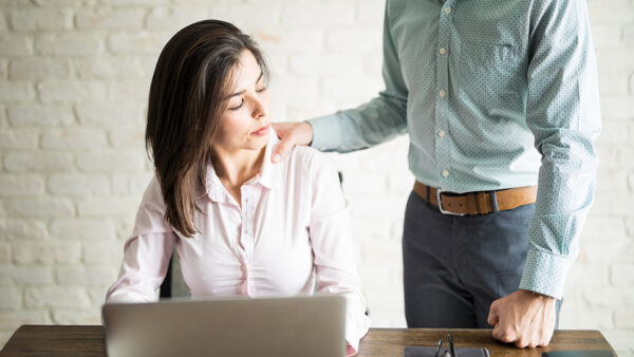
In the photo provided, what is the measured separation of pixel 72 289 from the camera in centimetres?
251

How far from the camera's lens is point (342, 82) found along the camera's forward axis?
7.50 ft

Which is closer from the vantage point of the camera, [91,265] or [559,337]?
[559,337]

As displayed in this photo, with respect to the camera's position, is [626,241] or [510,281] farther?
[626,241]

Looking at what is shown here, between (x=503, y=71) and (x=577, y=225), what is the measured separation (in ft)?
1.28

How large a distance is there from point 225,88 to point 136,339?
23.3 inches

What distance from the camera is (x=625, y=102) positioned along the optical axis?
7.18 ft

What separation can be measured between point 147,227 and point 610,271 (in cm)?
179

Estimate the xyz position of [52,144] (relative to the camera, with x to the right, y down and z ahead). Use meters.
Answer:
(-1.05, -0.14, 2.40)

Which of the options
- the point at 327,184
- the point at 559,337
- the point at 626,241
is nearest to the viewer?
the point at 559,337

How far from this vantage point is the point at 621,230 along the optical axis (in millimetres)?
2268

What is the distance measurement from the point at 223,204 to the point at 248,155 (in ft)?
0.46

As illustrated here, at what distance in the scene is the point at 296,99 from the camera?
2301 millimetres

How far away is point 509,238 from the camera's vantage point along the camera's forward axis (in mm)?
1416

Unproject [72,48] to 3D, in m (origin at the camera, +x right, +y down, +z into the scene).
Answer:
(-0.95, -0.50, 2.33)

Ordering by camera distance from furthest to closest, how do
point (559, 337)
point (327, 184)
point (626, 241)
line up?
point (626, 241) > point (327, 184) > point (559, 337)

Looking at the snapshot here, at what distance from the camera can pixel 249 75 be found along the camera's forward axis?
1337 mm

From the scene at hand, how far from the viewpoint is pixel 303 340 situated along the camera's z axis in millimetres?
907

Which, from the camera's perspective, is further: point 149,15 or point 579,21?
point 149,15

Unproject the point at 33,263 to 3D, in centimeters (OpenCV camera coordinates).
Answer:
(-118, 35, 250)

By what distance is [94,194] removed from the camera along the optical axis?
242 centimetres

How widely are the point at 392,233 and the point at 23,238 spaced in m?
1.51

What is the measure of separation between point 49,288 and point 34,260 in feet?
0.44
